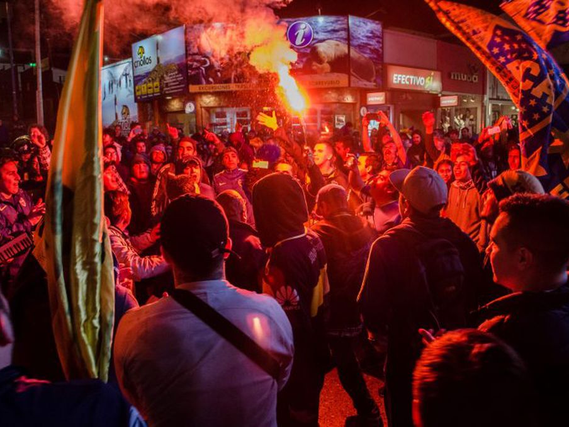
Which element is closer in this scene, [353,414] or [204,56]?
[353,414]

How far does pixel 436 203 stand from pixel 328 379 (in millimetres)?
2669

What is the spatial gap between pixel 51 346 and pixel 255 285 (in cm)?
187

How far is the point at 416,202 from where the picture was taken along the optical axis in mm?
3308

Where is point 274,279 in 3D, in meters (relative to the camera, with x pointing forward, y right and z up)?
(3.43, -0.07, -0.47)

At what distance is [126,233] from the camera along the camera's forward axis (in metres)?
4.41

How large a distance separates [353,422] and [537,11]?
393cm

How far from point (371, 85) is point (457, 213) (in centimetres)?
2317

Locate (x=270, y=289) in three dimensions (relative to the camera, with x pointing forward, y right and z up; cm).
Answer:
(343, -10, -54)

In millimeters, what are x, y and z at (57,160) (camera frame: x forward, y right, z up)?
(1769, -837, 196)

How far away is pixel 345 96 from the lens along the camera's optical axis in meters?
27.9

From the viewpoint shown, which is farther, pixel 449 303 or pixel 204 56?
pixel 204 56

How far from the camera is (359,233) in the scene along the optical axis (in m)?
4.18

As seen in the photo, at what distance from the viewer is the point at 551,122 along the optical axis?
3914 mm

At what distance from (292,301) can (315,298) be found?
25cm

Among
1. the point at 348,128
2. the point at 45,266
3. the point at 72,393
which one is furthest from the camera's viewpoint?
the point at 348,128

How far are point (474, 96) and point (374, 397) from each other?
1384 inches

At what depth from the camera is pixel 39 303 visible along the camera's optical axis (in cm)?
227

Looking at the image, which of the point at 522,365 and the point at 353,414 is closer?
the point at 522,365

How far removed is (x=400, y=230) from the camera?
129 inches

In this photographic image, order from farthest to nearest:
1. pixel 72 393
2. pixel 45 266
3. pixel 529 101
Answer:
1. pixel 529 101
2. pixel 45 266
3. pixel 72 393

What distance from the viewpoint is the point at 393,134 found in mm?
8172

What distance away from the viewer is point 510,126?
37.6ft
